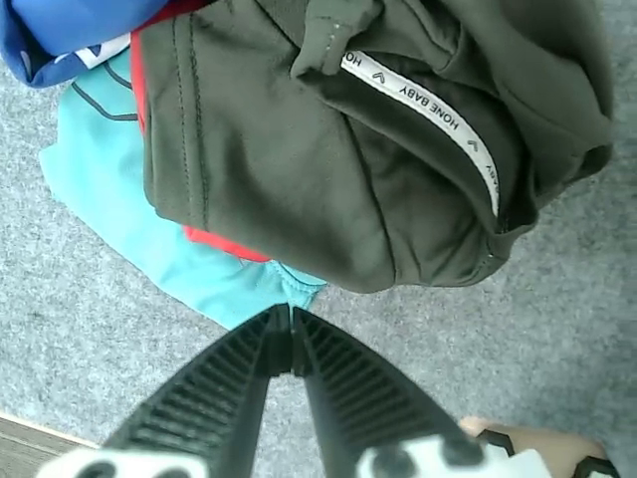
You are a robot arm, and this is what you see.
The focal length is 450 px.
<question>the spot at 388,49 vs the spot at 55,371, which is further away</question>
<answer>Of the spot at 388,49 and the spot at 55,371, the more remote from the camera is the spot at 55,371.</answer>
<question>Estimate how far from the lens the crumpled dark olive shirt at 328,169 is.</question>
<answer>Looking through the camera, the crumpled dark olive shirt at 328,169 is about 17.6 centimeters away.</answer>
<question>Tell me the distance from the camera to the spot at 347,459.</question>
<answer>The spot at 347,459 is at a depth of 7.8 centimeters.</answer>
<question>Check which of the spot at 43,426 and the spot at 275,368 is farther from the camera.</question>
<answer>In this photo, of the spot at 43,426 and the spot at 275,368, the more distant one is the spot at 43,426.</answer>
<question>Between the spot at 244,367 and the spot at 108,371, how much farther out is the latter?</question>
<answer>The additional distance from the camera to the spot at 108,371, beyond the spot at 244,367, is 18.4 centimeters.</answer>
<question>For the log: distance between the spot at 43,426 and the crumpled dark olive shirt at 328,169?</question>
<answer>Measured point to point, the spot at 43,426 and the crumpled dark olive shirt at 328,169 are 27.1 centimeters apart.</answer>
